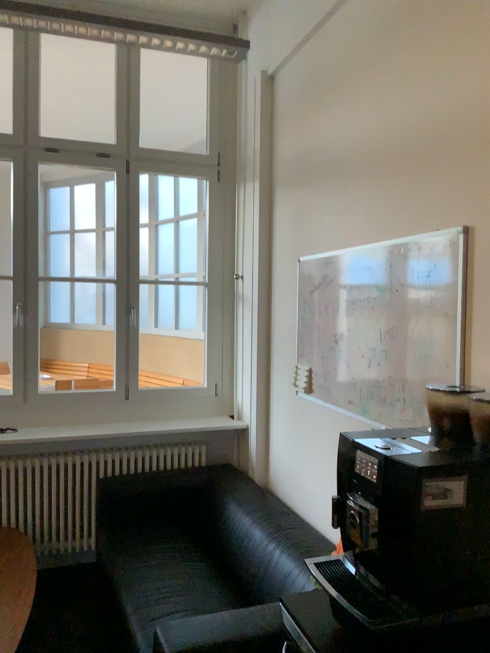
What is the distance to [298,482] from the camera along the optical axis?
2758 mm

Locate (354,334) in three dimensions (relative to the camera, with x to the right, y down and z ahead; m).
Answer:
(0.45, 0.06, 2.21)

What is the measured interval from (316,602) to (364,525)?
2.36 ft

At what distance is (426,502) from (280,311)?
194 cm

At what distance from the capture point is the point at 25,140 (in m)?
3.29

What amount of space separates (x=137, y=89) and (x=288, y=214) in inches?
58.7

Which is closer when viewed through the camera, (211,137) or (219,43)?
(219,43)

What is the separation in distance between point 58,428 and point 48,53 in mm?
2707

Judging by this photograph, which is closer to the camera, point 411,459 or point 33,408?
point 411,459

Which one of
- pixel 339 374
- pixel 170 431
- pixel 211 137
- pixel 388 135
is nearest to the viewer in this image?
pixel 388 135

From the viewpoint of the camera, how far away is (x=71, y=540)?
3346mm

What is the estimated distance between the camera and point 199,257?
386 centimetres

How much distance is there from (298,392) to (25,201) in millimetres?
2044

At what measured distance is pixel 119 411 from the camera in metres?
3.52

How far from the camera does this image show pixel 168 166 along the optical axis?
3676 mm

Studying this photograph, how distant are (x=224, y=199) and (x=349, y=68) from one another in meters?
1.63

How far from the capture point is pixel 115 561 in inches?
103

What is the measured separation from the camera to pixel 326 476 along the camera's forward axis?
2.39 m

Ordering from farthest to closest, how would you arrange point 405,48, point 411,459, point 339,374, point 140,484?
point 140,484 > point 339,374 > point 405,48 > point 411,459

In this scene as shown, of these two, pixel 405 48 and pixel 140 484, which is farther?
pixel 140 484

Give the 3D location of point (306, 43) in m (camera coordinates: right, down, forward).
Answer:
(0.30, -1.35, 2.65)

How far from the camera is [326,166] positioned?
2.47 meters

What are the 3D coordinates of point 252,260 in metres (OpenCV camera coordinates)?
(0.05, -0.35, 3.25)
